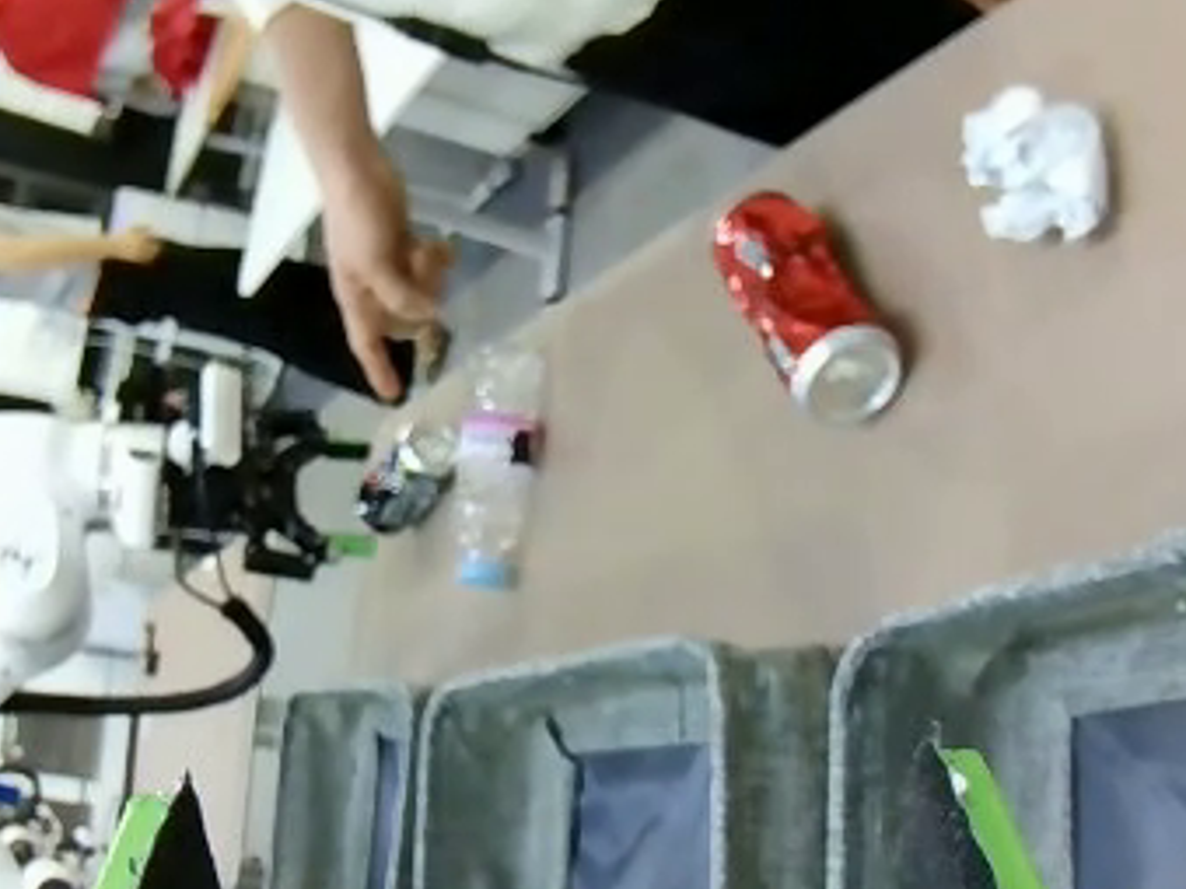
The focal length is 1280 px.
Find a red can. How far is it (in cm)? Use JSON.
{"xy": [834, 351], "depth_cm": 52.7}
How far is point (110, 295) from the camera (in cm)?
297.7
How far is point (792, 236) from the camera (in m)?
0.585
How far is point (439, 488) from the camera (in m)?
1.038
